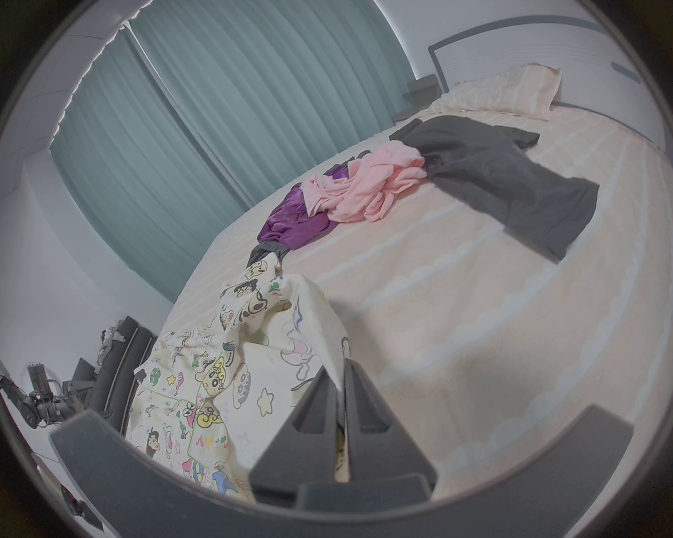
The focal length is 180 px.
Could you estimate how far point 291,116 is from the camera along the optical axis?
1053mm

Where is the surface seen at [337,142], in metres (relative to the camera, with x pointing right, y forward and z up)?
(0.010, 1.233, 0.986)

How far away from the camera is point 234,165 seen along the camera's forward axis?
1155 mm

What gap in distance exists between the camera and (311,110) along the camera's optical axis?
1.052 m

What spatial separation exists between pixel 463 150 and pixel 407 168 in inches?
3.74

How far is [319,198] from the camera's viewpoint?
333 millimetres

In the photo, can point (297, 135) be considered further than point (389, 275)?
Yes

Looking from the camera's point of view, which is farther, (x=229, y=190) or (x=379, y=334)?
(x=229, y=190)

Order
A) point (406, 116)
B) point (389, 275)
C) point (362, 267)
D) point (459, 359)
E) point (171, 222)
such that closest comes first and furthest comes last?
1. point (459, 359)
2. point (389, 275)
3. point (362, 267)
4. point (406, 116)
5. point (171, 222)

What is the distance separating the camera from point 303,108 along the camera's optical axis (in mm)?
1033

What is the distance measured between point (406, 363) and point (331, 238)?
23.7 cm

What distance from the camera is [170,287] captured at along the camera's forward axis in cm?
162.5

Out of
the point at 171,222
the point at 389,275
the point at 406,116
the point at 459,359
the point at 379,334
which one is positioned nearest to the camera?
the point at 459,359

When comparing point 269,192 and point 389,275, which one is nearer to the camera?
point 389,275

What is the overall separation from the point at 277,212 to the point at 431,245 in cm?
32.7

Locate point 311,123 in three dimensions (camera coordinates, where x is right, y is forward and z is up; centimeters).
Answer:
(-18.2, 111.2, 107.5)

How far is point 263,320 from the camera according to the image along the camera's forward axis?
7.21 inches

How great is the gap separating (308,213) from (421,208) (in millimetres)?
216

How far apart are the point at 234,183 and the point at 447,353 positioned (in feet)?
5.154

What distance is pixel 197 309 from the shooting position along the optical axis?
0.425 meters

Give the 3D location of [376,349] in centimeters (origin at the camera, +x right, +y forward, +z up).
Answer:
(3.5, 14.8, -6.9)

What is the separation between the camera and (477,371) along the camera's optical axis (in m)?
0.097

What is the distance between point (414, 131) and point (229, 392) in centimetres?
50.3
